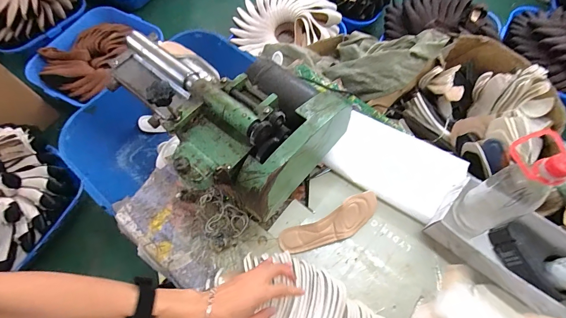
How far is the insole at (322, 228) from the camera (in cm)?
64.9
